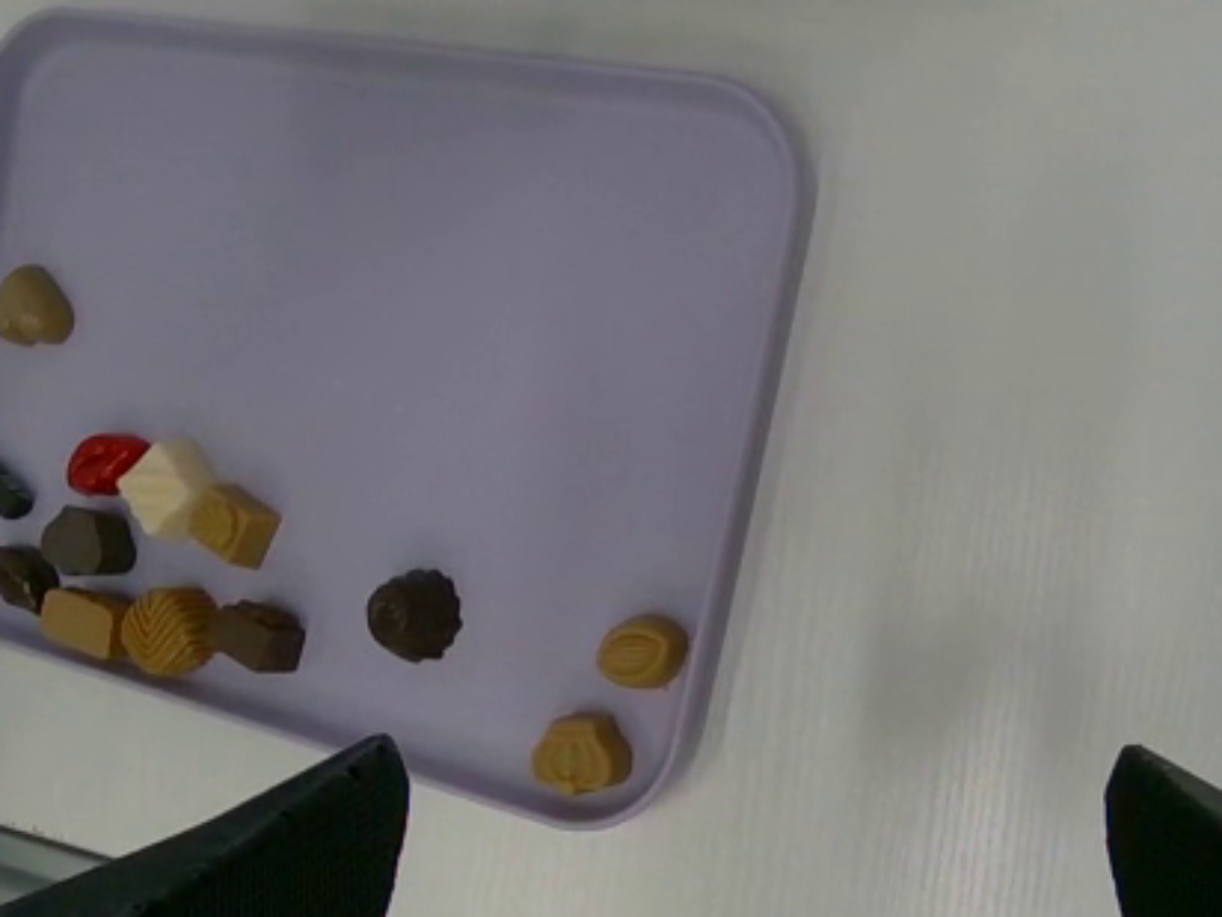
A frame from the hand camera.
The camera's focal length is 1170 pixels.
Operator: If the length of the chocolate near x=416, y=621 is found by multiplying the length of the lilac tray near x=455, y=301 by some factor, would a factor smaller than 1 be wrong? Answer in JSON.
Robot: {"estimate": "no"}
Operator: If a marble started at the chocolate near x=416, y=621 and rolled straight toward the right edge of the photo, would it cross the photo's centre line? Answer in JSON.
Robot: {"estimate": "yes"}
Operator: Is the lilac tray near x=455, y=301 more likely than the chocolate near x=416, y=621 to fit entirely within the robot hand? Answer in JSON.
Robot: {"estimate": "no"}
